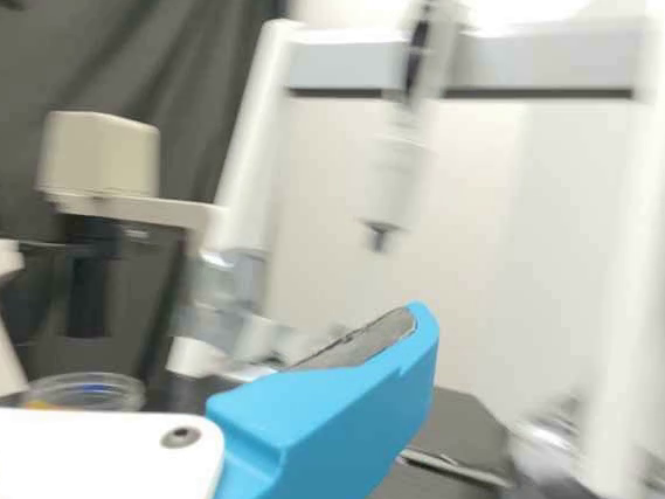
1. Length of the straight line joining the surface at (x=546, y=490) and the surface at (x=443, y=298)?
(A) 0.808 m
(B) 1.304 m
A
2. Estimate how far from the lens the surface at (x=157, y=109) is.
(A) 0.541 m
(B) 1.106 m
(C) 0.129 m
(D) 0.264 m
B
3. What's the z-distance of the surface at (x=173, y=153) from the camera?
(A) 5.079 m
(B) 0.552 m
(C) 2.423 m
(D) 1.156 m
D
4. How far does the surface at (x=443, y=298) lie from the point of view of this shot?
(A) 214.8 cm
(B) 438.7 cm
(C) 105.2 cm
C
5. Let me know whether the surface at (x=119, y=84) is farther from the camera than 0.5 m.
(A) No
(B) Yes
B
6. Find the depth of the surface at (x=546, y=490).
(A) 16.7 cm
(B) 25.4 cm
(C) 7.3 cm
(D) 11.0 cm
B
